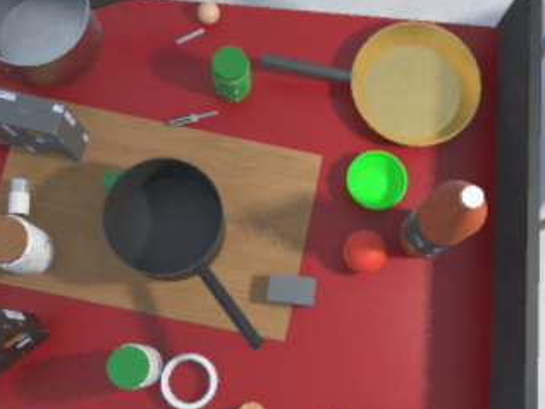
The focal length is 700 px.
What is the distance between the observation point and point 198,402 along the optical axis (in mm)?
1176

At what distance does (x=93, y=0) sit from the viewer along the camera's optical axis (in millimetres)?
1233

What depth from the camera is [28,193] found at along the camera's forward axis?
4.119 ft

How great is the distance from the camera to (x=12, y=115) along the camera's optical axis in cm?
113.9

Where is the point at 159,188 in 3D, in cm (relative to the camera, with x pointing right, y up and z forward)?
(-20.5, 2.9, 127.4)

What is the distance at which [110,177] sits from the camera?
4.072 feet

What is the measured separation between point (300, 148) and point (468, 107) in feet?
1.054

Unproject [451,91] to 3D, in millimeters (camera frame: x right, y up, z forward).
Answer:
(340, 213, 1321)

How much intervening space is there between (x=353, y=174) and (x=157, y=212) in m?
0.361

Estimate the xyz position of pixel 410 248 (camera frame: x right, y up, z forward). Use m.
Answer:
(0.245, -0.078, 1.227)

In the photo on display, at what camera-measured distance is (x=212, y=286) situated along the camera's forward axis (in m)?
1.118

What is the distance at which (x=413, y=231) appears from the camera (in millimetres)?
1154

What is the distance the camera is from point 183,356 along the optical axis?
3.912ft

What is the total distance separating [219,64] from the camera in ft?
4.001
